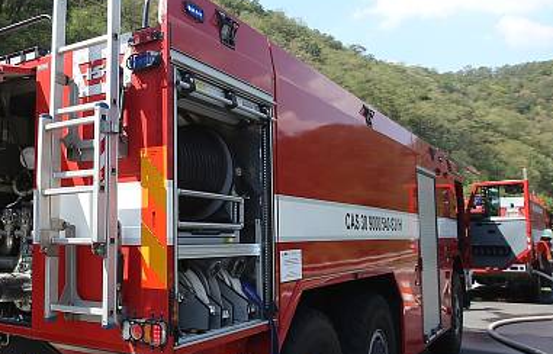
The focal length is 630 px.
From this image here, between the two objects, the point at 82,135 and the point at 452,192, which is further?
the point at 452,192

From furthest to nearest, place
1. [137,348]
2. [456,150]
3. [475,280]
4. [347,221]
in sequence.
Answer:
1. [456,150]
2. [475,280]
3. [347,221]
4. [137,348]

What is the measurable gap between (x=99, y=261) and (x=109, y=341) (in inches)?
15.6

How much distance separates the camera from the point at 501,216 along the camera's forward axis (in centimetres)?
1615

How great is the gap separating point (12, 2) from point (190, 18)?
3499cm

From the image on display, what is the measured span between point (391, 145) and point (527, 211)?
10.8 meters

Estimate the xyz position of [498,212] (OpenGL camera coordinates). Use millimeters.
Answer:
(4874, -791, -15013)

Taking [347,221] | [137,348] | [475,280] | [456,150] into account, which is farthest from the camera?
[456,150]

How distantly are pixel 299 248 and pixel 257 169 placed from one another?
2.07ft

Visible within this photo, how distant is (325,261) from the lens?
14.8 feet

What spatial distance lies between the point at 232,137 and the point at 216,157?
286mm

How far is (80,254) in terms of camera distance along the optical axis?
316 centimetres

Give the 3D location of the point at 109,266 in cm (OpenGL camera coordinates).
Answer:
(-79, -42, -289)

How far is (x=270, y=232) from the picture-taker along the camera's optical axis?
12.2ft

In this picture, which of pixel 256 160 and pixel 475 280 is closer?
pixel 256 160

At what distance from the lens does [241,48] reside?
3732 mm

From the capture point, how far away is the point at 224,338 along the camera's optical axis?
3148mm

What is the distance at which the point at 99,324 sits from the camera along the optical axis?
299 cm

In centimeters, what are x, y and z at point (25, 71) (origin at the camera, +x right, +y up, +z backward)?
(-145, 61, -344)

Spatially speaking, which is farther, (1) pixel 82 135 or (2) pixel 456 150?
(2) pixel 456 150

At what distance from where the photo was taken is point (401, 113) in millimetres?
73025

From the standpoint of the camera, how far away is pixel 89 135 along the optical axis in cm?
317

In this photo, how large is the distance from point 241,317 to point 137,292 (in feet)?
2.51
